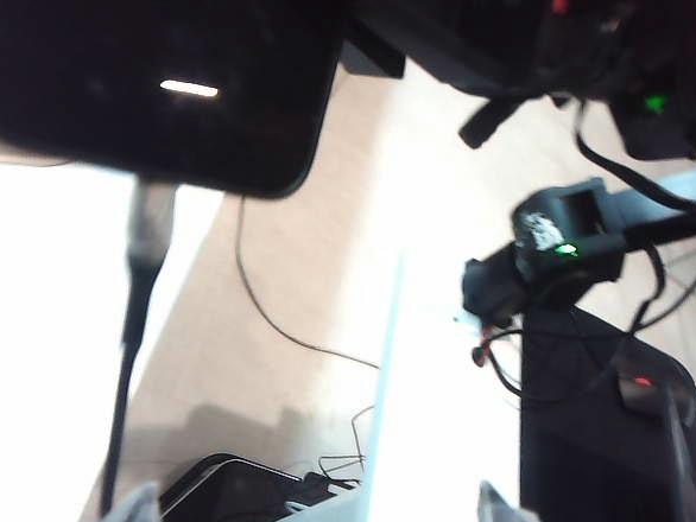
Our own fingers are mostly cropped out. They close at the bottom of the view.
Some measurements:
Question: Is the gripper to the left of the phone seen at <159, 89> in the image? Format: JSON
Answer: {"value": false}

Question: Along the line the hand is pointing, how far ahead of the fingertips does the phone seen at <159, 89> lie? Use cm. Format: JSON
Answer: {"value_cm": 5.6}

